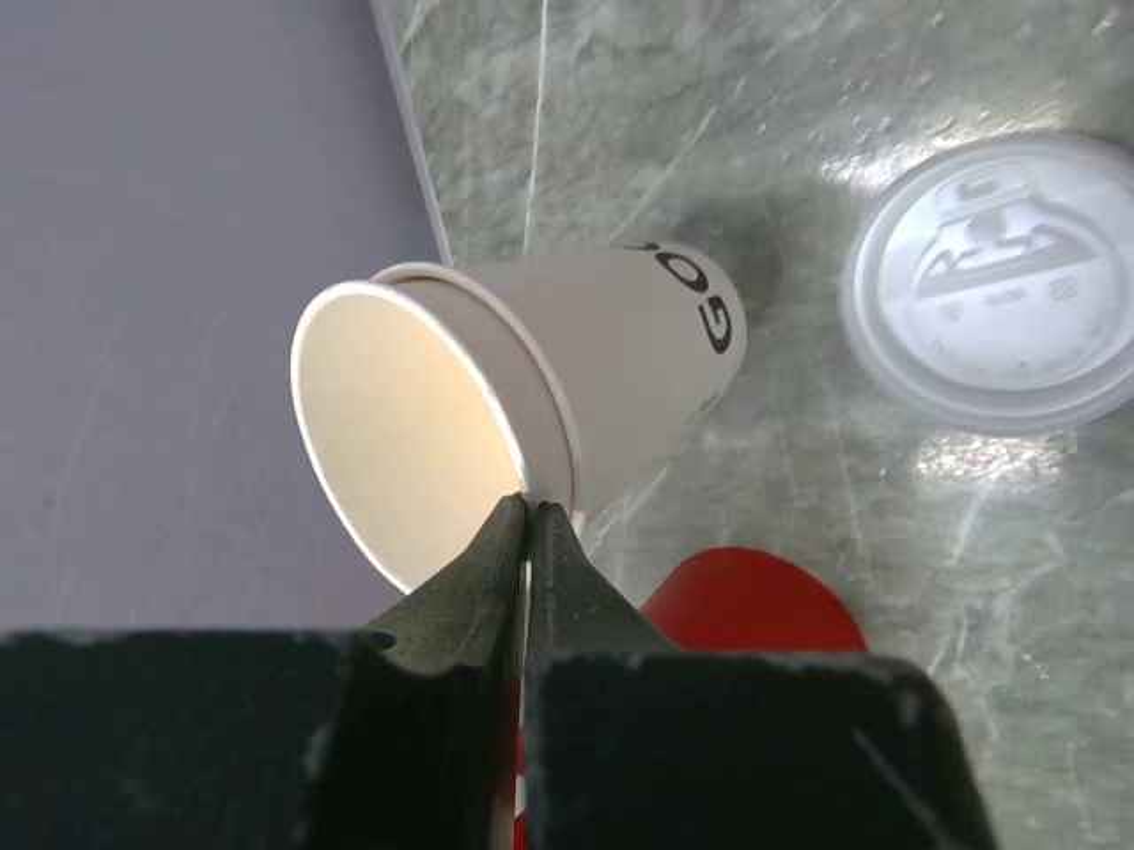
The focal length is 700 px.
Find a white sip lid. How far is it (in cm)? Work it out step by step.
Position in the image: (986, 301)
Edges: (986, 142), (986, 432)
Span in pixels = 432 - 142 = 290 px
True span ≈ 9.2 cm
Depth = focal length × true span / span in pixels = 700 × 9.2 / 290 = 22.2 cm
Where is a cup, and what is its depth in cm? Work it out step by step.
Position in the image: (544, 379)
Edges: (484, 264), (578, 530)
Span in pixels = √((578 - 484)² + (530 - 264)²) = 282 px
True span ≈ 6.3 cm
Depth = focal length × true span / span in pixels = 700 × 6.3 / 282 = 15.6 cm
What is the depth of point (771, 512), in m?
0.31
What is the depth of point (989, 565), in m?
0.26
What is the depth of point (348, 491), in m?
0.19
